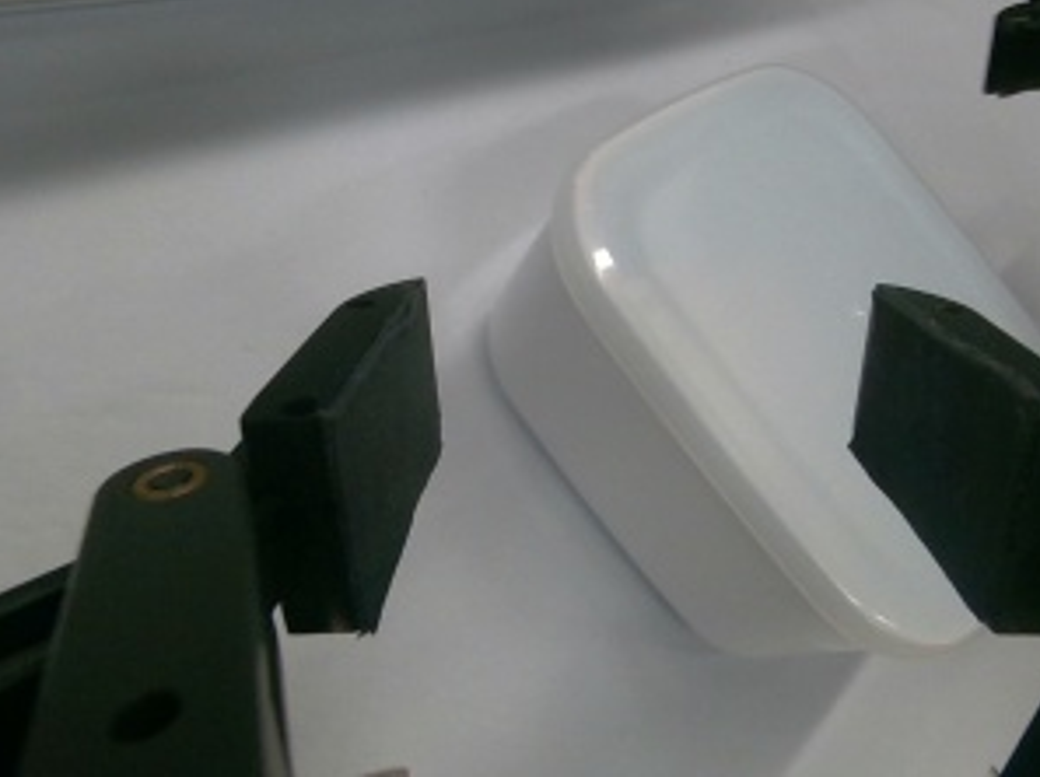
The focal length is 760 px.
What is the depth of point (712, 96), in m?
0.174
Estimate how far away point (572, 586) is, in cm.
18.0
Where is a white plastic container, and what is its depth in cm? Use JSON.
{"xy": [677, 320], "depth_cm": 14.3}
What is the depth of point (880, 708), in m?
0.207
